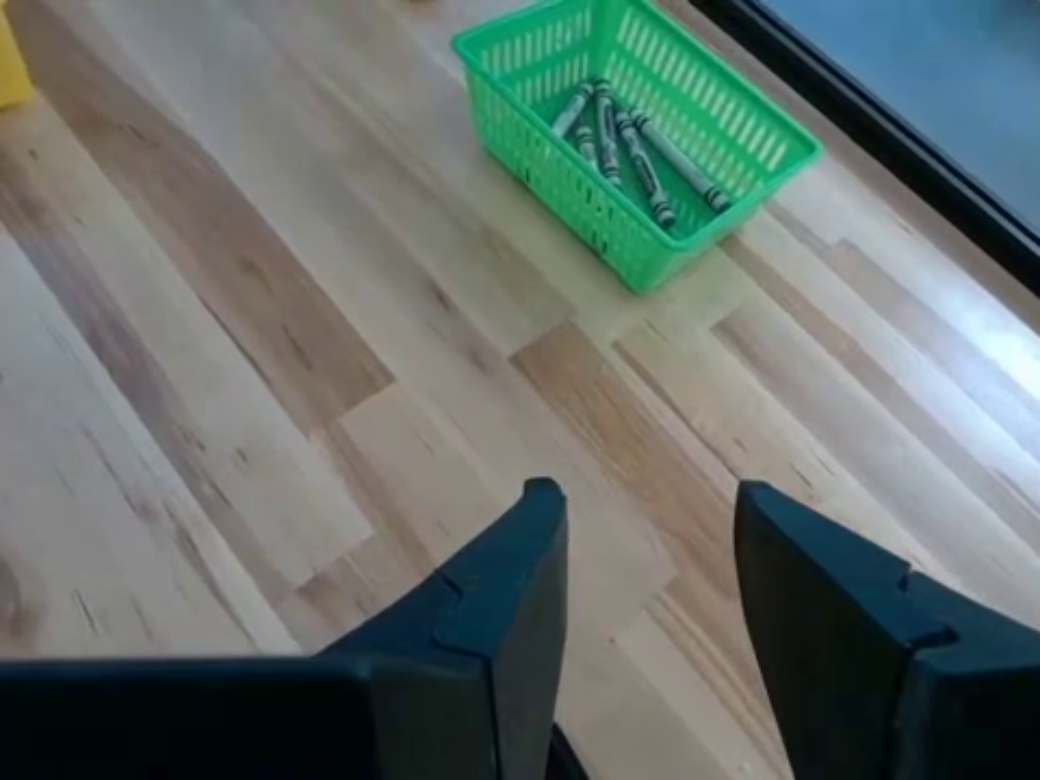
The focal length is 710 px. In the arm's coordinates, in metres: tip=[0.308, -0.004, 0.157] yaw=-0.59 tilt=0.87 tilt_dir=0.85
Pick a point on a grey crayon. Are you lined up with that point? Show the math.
Grey crayon: at (700, 183)
Going straight down, the gripper lands at: (551, 664)
Error right in the image ≈ 0.071 m
Error up in the image ≈ 0.244 m
Image right, in the arm's axes = (cos(yaw), sin(yaw)) = (cos(-0.59), sin(-0.59)) = (0.831, -0.556)
Image up, in the arm's axes = (-sin(yaw), cos(yaw)) = (0.556, 0.831)
Move = error right × image right + error up × image up = 0.071 × (0.831, -0.556) + 0.244 × (0.556, 0.831) = (0.195, 0.163) m
Target = tip + move = (0.308, -0.004) + (0.195, 0.163) = (0.503, 0.159) m
Distance to move = √(0.195² + 0.163²) = 0.254 m
Lined up (within 0.02 m)? 0.254 ≥ 0.02, so no
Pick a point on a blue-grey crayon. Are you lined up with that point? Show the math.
Blue-grey crayon: at (575, 107)
Going straight down, the gripper lands at: (551, 664)
Error right in the image ≈ 0.002 m
Error up in the image ≈ 0.287 m
Image right, in the arm's axes = (cos(yaw), sin(yaw)) = (cos(-0.59), sin(-0.59)) = (0.831, -0.556)
Image up, in the arm's axes = (-sin(yaw), cos(yaw)) = (0.556, 0.831)
Move = error right × image right + error up × image up = 0.002 × (0.831, -0.556) + 0.287 × (0.556, 0.831) = (0.161, 0.237) m
Target = tip + move = (0.308, -0.004) + (0.161, 0.237) = (0.469, 0.233) m
Distance to move = √(0.161² + 0.237²) = 0.287 m
Lined up (within 0.02 m)? 0.287 ≥ 0.02, so no
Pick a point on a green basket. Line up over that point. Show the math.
Green basket: at (566, 42)
Going straight down, the gripper lands at: (551, 664)
Error right in the image ≈ -0.007 m, after correcting for the viewing angle (in raw pixels, the point is right of the landing spot)
Error up in the image ≈ 0.305 m
Image right, in the arm's axes = (cos(yaw), sin(yaw)) = (cos(-0.59), sin(-0.59)) = (0.831, -0.556)
Image up, in the arm's axes = (-sin(yaw), cos(yaw)) = (0.556, 0.831)
Move = error right × image right + error up × image up = -0.007 × (0.831, -0.556) + 0.305 × (0.556, 0.831) = (0.164, 0.257) m
Target = tip + move = (0.308, -0.004) + (0.164, 0.257) = (0.472, 0.253) m
Distance to move = √(0.164² + 0.257²) = 0.305 m
Already lined up (within 0.02 m)? 0.305 ≥ 0.02, so no
